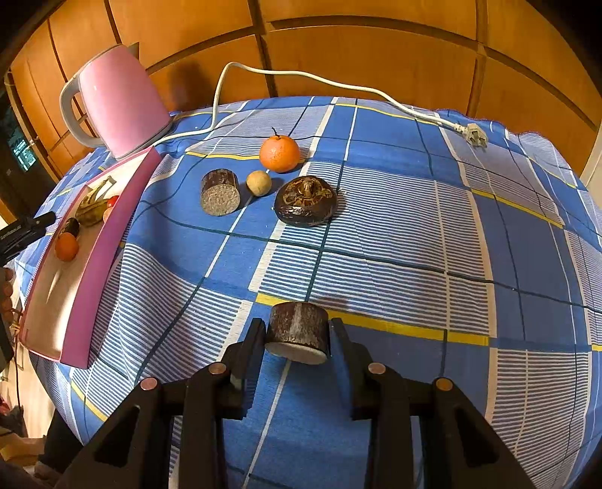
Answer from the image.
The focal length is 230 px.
the small tan fruit at (258, 180) breadth (cm): 2.1
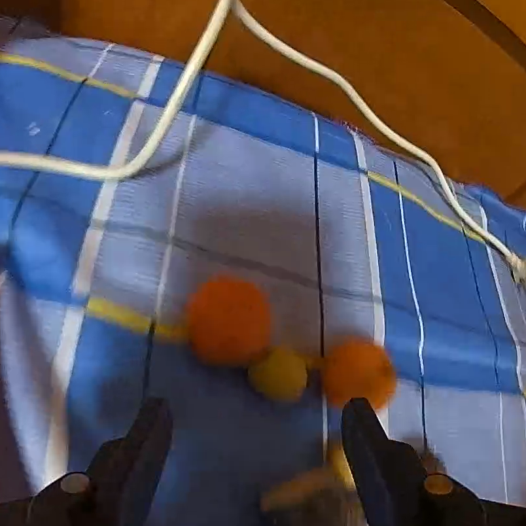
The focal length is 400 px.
the large orange at (228, 311) breadth (cm): 3.6
